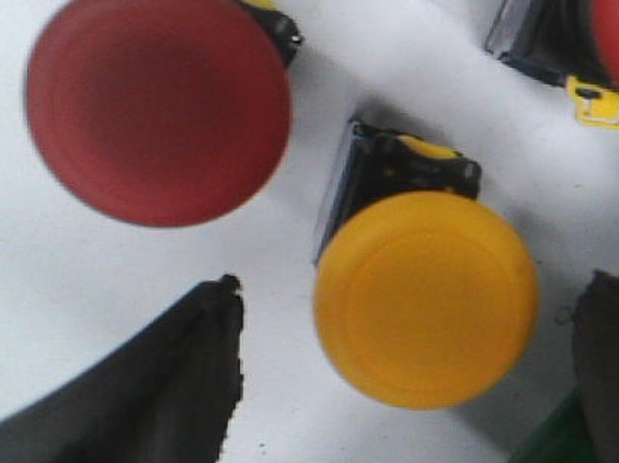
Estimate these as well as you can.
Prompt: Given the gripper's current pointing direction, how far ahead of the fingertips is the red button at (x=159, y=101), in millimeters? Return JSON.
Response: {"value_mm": 10}

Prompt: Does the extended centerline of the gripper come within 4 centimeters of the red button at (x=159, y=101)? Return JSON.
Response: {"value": false}

